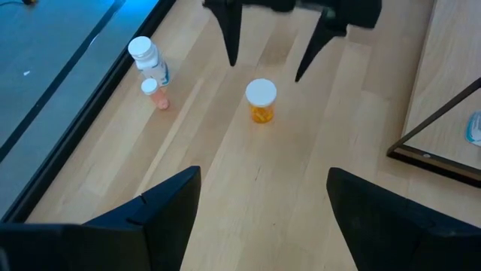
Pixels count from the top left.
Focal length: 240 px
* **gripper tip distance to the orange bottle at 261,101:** 0.249 m
